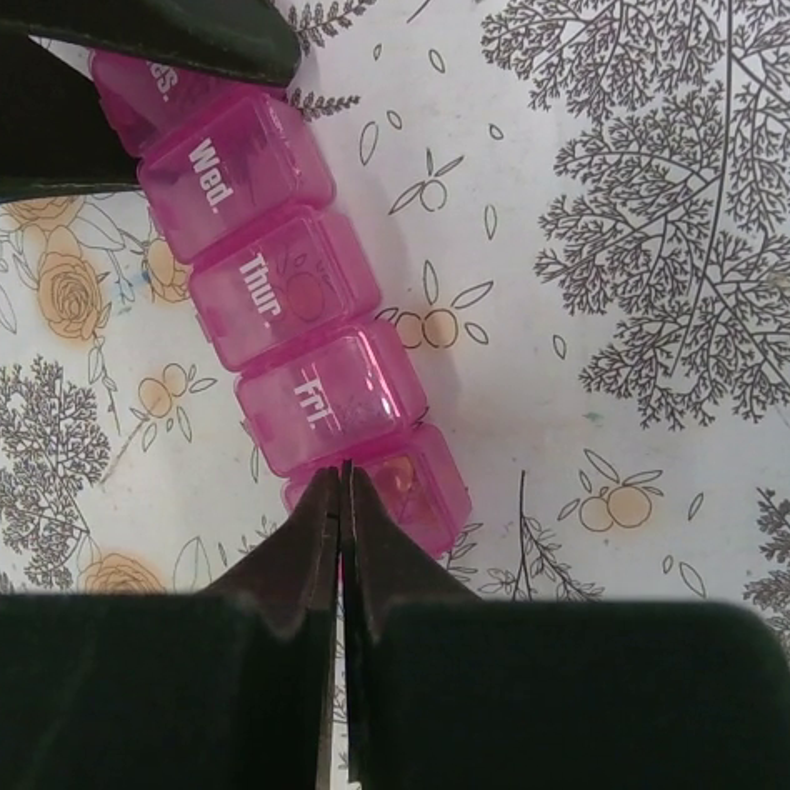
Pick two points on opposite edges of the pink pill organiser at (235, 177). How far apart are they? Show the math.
True size: about 4.2 cm
Opposite edges: (206, 331), (365, 260)
Size in the image = sqrt((365 - 206)^2 + (331 - 260)^2) = 174 px
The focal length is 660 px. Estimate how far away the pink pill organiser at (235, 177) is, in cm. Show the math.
Depth = focal length * true size / size in the image = 660 * 4.2 / 174 = 15.9 cm
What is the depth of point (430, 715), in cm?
3.1
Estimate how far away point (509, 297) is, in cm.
15.3
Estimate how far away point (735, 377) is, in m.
0.14
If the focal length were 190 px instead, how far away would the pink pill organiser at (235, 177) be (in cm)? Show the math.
Depth = focal length * true size / size in the image = 190 * 4.2 / 174 = 4.6 cm
